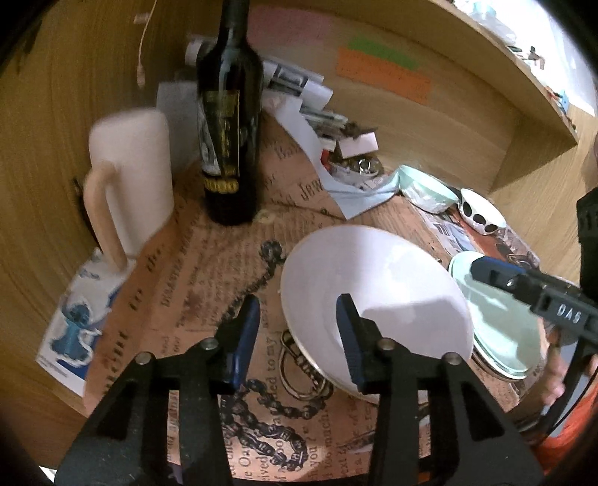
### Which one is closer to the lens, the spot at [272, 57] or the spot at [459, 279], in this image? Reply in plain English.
The spot at [459, 279] is nearer the lens.

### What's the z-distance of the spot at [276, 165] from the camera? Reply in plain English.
Roughly 11.7 inches.

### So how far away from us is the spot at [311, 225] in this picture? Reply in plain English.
Depth: 11.8 inches.

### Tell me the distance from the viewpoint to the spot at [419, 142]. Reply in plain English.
Roughly 17.3 inches.

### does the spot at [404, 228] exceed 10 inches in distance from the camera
yep

